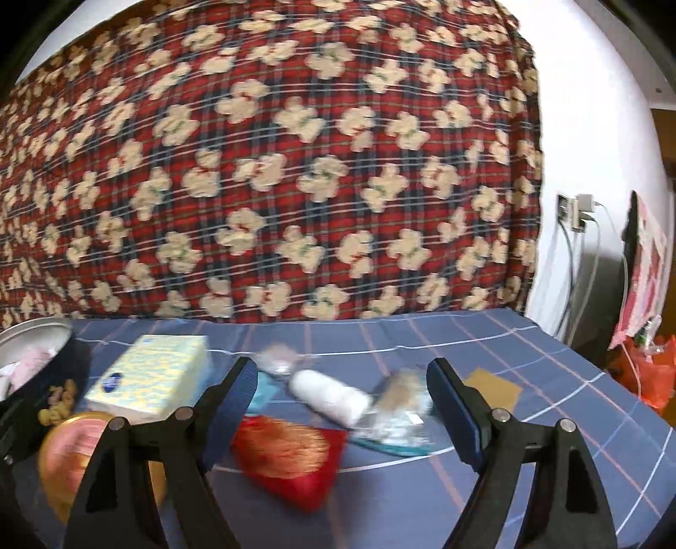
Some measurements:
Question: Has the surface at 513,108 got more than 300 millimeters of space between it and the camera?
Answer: Yes

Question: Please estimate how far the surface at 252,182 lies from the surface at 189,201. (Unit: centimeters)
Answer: ~10.4 centimeters

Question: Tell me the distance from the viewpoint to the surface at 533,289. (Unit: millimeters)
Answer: ~541 millimeters

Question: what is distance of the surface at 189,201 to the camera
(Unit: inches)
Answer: ~13.0 inches

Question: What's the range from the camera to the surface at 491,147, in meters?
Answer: ~0.405 meters

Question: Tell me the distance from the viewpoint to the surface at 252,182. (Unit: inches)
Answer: ~13.6 inches

